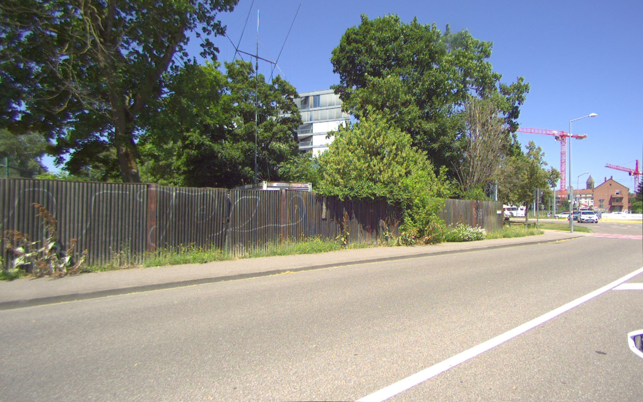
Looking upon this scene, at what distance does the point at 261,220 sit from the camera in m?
10.6

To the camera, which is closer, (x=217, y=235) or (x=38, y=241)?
(x=38, y=241)

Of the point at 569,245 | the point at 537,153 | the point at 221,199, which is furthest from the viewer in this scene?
the point at 537,153

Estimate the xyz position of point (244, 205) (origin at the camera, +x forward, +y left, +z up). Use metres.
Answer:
(10.29, 2.48, -0.06)

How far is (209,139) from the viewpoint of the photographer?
2800 cm

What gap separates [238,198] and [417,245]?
22.9 ft

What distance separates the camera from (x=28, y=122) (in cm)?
1480

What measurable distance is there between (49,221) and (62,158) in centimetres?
1161

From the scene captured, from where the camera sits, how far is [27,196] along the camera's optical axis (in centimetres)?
729

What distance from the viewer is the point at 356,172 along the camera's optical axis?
16.8 m

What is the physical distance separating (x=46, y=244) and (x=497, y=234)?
19526 mm

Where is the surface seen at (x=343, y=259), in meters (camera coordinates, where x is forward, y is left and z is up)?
(9.40, -0.56, -1.54)

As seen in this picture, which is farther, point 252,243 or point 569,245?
point 569,245

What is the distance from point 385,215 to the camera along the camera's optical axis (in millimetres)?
14113

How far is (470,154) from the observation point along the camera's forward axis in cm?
1984

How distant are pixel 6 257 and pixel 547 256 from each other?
1478 cm

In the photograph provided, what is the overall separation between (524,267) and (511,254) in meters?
3.19

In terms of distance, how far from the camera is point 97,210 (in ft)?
26.3

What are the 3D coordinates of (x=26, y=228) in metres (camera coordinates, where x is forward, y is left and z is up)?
(7.27, 6.55, -0.54)

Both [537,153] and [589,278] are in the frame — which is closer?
[589,278]

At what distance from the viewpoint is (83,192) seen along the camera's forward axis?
7856 millimetres

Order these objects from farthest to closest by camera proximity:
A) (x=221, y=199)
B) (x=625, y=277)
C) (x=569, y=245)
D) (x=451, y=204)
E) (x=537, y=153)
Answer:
1. (x=537, y=153)
2. (x=451, y=204)
3. (x=569, y=245)
4. (x=221, y=199)
5. (x=625, y=277)

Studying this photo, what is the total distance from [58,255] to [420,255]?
32.6 ft
